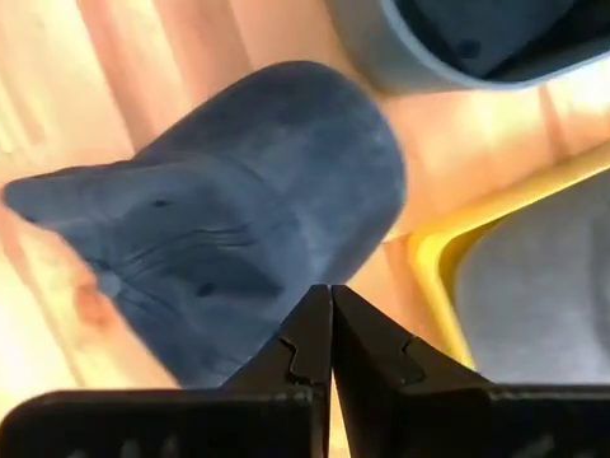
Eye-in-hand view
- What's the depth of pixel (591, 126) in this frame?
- 28.7cm
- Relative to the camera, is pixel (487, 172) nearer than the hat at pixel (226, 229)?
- no
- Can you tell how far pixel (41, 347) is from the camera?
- 26.4cm
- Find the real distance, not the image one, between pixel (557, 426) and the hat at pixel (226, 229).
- 19.1cm
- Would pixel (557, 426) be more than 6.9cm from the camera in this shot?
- no
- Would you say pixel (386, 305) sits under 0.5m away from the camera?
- yes
